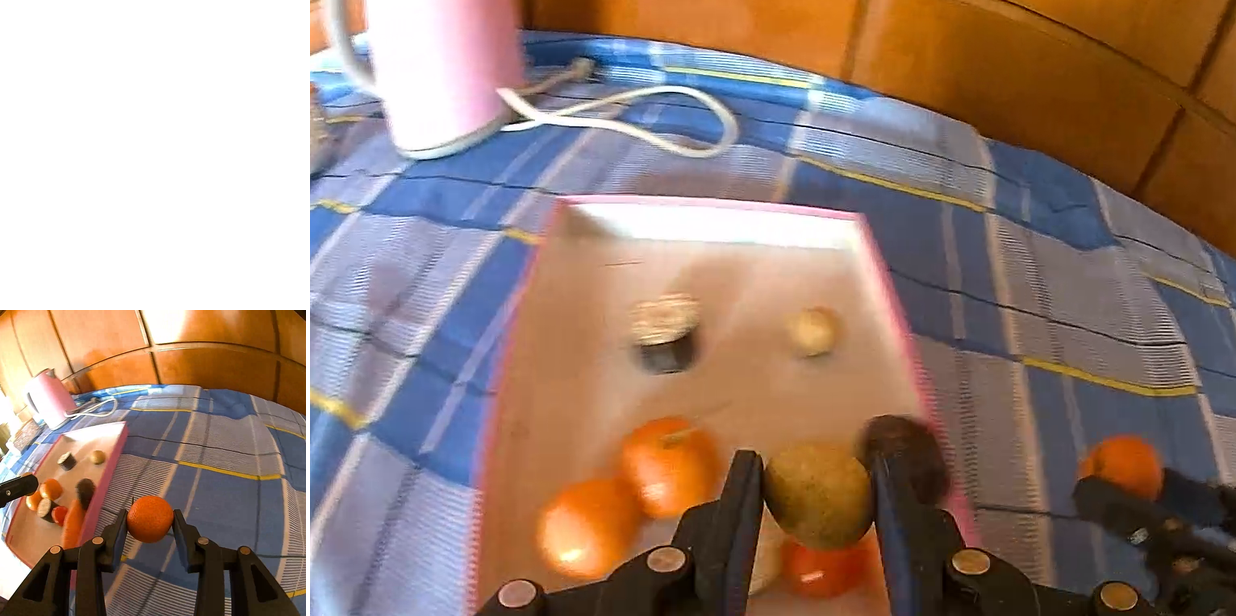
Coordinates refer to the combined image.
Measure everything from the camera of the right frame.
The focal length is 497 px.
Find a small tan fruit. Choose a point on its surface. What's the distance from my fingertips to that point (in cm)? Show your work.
Where the fingertips would meet: pixel (814, 464), depth: about 13.1 cm
Small tan fruit: pixel (814, 331), depth: about 24.8 cm
Ahead = object depth - fingertip depth = 24.8 - 13.1 = 11.7 cm
Right of the fingertips: about 0.0 cm
Down from the fingertips: about -3.7 cm
Distance = sqrt(ahead^2 + right^2 + down^2) = sqrt(11.7^2 + 0.0^2 + (-3.7)^2) = 12.3 cm
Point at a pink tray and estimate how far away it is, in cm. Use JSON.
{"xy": [562, 290], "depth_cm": 24.5}
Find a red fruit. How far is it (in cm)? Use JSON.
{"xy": [824, 569], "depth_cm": 16.4}
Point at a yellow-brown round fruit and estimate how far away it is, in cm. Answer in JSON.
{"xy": [819, 494], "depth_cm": 10.9}
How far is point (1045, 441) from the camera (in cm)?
25.9
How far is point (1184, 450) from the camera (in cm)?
27.2
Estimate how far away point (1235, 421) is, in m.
0.31
